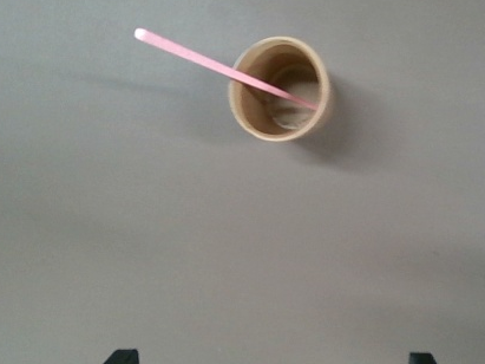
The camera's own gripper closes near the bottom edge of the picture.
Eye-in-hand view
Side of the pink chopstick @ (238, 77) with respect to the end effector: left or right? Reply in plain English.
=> The pink chopstick @ (238, 77) is positioned to the gripper's left.
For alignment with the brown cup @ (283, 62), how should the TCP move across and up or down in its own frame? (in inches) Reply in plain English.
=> To center the brown cup @ (283, 62) on the tool axis, the gripper moves 0.4 in left and 6.1 in up.
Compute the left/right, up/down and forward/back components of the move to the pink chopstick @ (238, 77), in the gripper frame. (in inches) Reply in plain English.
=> The hand-frame displacement from the fingertips to the pink chopstick @ (238, 77) is 1.6 in left, 5.1 in up and 8.3 in forward.
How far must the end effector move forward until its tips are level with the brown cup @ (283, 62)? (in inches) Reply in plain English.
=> Depth-wise, along the approach, the brown cup @ (283, 62) lies in front of the fingers by 11.5 in.
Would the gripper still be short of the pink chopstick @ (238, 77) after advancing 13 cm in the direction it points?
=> Yep
